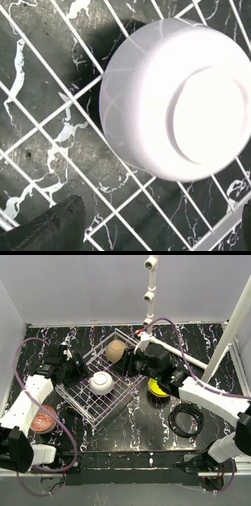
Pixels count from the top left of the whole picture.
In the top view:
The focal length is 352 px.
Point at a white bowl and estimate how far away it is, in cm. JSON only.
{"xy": [180, 99], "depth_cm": 19.7}
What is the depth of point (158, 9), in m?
0.271
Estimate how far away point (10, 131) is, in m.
0.249
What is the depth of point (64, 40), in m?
0.246
